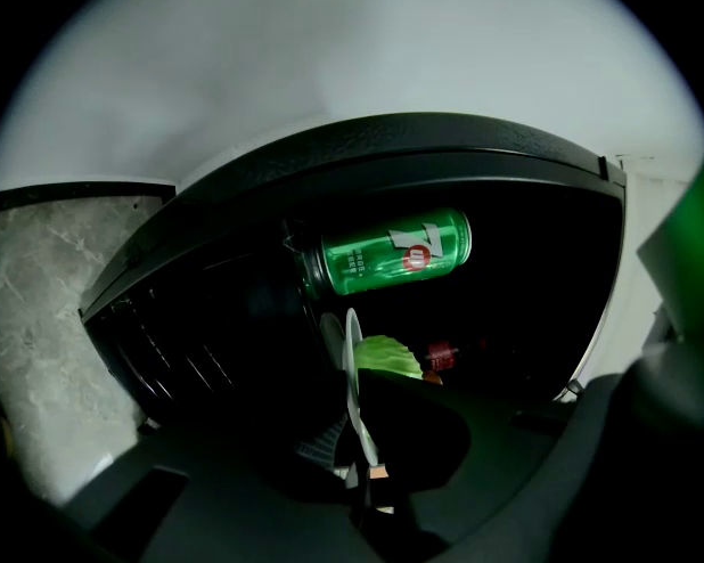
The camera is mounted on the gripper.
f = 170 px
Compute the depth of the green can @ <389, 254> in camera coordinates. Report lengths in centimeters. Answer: Roughly 10.7 cm from the viewpoint.
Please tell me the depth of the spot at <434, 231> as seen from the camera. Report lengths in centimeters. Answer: Depth: 10.5 cm.
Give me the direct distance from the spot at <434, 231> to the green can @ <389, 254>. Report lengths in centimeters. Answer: Around 3.5 cm, point to point.
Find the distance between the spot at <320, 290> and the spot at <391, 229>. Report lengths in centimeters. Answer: It comes to 6.2 cm.
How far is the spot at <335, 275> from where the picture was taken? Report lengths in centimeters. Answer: Approximately 11.2 cm.
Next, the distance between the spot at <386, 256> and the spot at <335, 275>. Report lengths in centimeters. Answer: ~3.5 cm
